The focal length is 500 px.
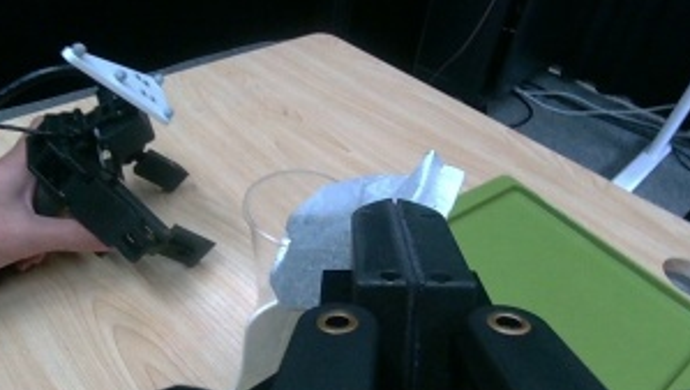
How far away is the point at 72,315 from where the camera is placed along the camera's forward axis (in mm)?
327

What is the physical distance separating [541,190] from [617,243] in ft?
0.288

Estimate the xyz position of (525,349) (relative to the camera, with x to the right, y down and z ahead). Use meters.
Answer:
(0.024, 0.021, 0.066)

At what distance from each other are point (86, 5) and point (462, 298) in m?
1.596

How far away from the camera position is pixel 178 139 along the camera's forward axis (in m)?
0.498

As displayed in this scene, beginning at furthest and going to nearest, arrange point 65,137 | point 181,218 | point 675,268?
point 675,268 > point 181,218 > point 65,137

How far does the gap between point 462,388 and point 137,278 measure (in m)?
0.330

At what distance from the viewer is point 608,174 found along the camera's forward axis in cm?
169.6

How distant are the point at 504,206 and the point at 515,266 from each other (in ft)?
0.151

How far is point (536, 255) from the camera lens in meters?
0.251

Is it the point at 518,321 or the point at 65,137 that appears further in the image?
the point at 65,137

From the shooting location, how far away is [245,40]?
1.885m

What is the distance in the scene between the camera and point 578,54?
2.091 m

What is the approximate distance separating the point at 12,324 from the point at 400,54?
5.513ft

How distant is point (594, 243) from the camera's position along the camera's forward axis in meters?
0.262

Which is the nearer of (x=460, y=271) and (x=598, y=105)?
(x=460, y=271)

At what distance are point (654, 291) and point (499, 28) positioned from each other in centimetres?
149.9

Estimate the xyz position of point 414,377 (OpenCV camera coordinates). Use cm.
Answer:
(1.1, 3.0, 8.0)

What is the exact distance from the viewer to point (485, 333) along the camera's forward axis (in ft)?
0.229

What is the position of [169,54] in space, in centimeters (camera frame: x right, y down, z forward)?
(-57.7, -46.2, 167.2)

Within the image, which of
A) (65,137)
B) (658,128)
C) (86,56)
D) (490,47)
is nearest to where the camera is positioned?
(86,56)

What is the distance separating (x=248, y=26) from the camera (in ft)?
6.091

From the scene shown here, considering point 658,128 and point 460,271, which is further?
point 658,128
